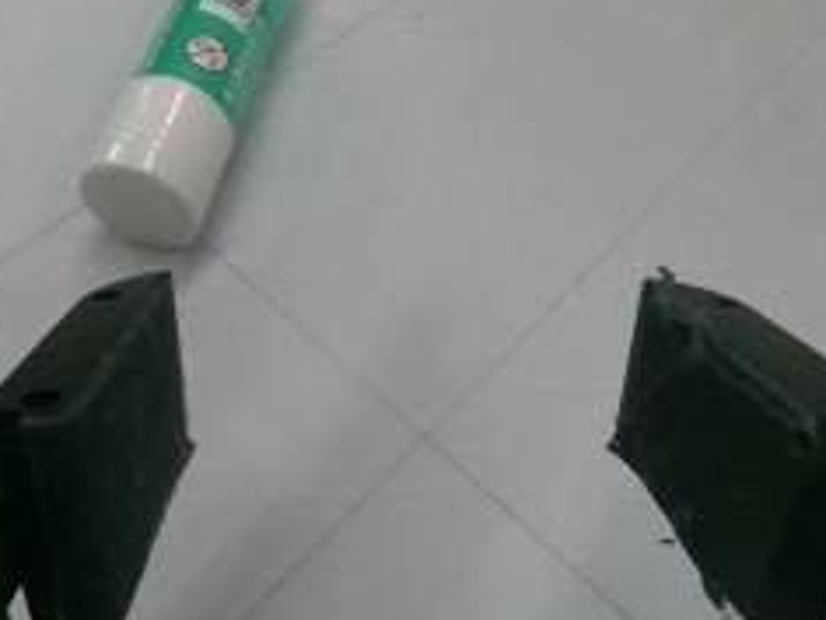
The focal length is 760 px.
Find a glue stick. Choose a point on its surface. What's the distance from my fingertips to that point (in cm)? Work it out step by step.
Where the fingertips would meet: pixel (387, 370), depth ≈ 10.8 cm
Glue stick: pixel (194, 89), depth ≈ 15.8 cm
Ahead = object depth - fingertip depth = 15.8 - 10.8 = 5.0 cm
Right of the fingertips ≈ -3.8 cm
Down from the fingertips ≈ -6.1 cm
Straight-line distance = √(ahead² + right² + down²) = √(5.0² + (-3.8)² + (-6.1)²) = 8.8 cm
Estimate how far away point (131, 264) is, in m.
0.17
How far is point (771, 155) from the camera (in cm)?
19.9
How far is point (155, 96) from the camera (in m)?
0.15
